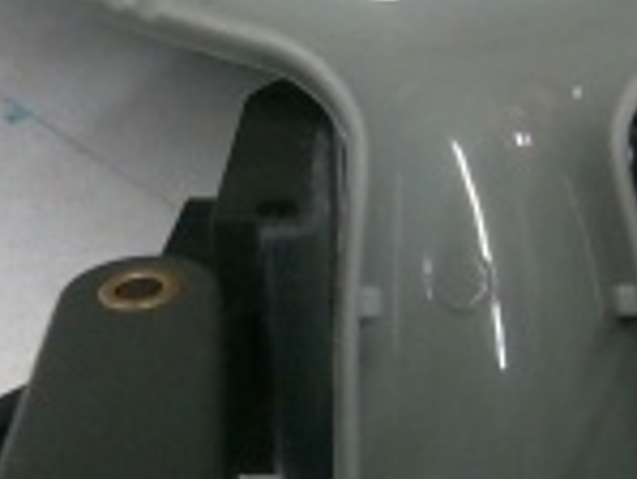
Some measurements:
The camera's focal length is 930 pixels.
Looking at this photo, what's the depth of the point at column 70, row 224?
0.120 metres
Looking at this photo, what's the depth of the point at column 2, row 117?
0.123 metres
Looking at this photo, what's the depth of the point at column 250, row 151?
0.093 metres
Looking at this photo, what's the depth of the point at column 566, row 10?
0.122 metres
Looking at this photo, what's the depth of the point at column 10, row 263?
0.118 metres
